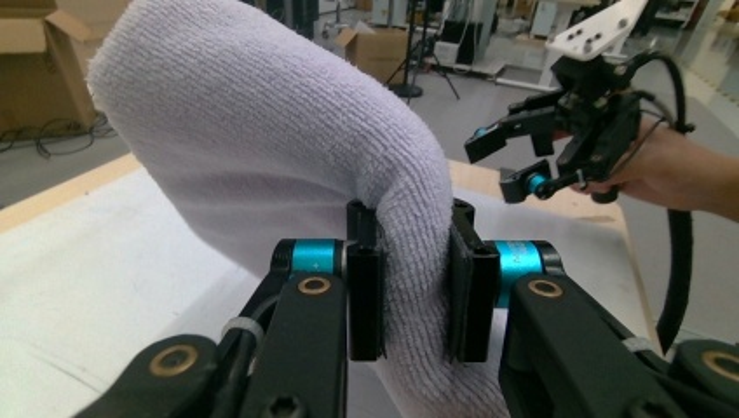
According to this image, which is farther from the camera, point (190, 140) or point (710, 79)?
point (710, 79)

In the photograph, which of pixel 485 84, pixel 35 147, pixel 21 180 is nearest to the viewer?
pixel 21 180

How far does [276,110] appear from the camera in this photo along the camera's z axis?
8.7 centimetres

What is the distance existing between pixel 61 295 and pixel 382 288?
293mm

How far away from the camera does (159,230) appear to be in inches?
13.11

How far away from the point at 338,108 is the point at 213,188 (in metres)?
0.05

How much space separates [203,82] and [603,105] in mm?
302

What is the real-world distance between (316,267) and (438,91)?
2.90 meters

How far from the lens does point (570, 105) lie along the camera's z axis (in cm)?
31.0

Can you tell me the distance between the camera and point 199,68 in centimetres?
8.6

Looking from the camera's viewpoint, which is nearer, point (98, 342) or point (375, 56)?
point (98, 342)

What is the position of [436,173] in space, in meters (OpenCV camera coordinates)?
(0.016, -0.008, 0.088)

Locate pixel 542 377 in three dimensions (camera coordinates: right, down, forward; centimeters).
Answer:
(2.8, 2.7, 6.0)

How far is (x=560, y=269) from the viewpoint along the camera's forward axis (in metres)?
0.08

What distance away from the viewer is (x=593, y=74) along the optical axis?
0.28m

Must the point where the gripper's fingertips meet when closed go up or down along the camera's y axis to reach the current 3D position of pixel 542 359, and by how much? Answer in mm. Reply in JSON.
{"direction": "down", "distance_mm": 16}

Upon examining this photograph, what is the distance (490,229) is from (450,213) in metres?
0.30

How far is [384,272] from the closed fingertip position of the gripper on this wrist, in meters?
0.03

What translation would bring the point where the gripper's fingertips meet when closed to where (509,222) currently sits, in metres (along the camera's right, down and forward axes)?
(0.132, 0.006, 0.269)

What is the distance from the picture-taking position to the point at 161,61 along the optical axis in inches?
3.42

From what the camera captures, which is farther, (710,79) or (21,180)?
(710,79)

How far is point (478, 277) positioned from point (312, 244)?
36mm

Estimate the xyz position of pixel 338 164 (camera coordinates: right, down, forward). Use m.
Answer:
(-0.007, -0.010, 0.089)

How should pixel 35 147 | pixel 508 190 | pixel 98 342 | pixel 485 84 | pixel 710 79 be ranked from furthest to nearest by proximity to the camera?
pixel 710 79 → pixel 485 84 → pixel 35 147 → pixel 508 190 → pixel 98 342

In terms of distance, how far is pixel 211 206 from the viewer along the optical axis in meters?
0.12

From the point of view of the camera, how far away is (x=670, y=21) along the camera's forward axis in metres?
4.35

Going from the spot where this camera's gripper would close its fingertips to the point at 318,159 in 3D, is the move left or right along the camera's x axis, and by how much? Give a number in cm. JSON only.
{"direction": "left", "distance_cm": 2.2}
